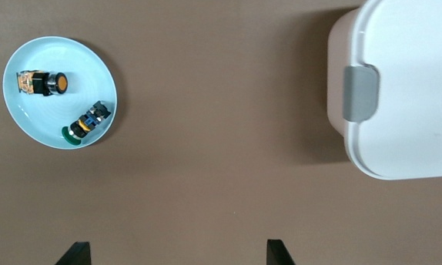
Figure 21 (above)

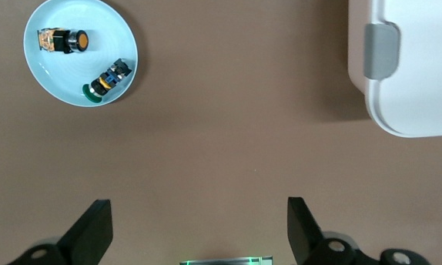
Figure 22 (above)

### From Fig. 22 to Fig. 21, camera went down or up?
up

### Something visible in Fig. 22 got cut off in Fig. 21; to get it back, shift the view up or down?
down

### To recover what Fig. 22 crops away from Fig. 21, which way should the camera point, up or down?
up

